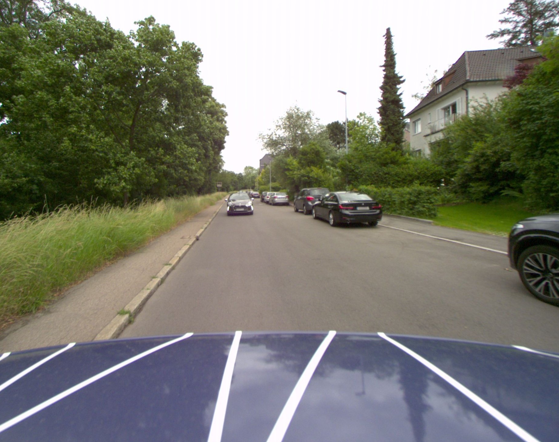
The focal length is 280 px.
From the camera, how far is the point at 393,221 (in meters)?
13.3

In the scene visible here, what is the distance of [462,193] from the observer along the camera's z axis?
16796 mm

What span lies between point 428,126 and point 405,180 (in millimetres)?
11354

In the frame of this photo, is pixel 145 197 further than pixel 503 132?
Yes

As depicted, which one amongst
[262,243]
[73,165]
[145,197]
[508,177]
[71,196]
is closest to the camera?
[262,243]

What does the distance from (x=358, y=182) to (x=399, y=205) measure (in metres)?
5.33

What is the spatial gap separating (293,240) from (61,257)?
654cm

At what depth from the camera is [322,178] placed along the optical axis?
25.7m

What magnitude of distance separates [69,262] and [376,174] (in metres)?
17.0

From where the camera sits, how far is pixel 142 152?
13769mm

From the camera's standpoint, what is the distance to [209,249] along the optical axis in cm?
797

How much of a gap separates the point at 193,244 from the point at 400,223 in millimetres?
8772

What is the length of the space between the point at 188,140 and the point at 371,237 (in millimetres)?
10857

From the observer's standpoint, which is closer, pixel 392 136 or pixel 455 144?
pixel 455 144

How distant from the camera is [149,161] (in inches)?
542

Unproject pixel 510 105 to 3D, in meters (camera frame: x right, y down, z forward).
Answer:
(8.50, -4.39, 11.42)

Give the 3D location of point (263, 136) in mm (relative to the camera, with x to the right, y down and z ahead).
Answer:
(-2370, -11551, 37232)

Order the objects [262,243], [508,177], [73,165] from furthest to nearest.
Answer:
[73,165]
[508,177]
[262,243]

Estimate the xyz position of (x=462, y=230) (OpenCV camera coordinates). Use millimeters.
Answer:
(5972, 246, 10365)

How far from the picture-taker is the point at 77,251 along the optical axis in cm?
458

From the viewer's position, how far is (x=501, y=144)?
46.4 ft

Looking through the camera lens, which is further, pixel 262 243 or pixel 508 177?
pixel 508 177

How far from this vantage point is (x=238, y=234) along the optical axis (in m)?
10.7
